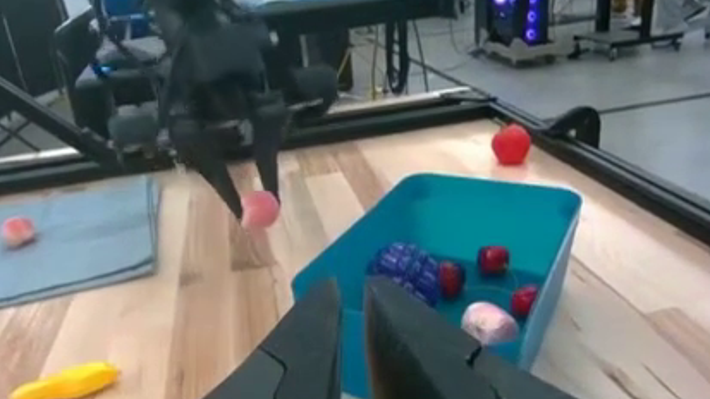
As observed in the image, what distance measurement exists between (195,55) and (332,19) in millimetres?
761

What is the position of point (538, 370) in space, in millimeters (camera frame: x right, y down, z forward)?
(105, 99, 334)

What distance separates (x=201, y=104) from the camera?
1.360 feet

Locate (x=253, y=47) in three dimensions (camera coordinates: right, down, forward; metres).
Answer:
(-0.073, -0.109, 0.394)

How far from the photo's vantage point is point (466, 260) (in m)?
0.445

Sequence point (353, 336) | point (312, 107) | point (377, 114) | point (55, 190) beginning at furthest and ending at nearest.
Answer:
point (377, 114) → point (55, 190) → point (312, 107) → point (353, 336)

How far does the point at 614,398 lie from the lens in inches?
12.33

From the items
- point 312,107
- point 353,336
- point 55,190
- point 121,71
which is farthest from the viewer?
point 121,71

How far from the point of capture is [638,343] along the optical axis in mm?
353

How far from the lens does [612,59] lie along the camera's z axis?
15.004ft

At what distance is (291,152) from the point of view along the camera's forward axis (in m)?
0.720

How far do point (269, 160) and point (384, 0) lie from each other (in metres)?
0.792

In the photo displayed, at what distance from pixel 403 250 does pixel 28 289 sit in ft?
1.034

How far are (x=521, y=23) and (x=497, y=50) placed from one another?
272 millimetres

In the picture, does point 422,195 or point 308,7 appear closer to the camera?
point 422,195

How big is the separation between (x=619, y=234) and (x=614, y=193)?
8.1cm

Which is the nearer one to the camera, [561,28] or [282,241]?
[282,241]

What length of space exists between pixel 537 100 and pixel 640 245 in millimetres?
3484

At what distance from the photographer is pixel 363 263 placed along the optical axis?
0.379 meters

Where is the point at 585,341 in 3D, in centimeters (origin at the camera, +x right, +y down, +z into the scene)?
(14.0, 8.7, 35.6)

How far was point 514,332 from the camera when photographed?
333mm

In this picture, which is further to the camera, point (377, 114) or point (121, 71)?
point (121, 71)

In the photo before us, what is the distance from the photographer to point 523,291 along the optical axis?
374 millimetres
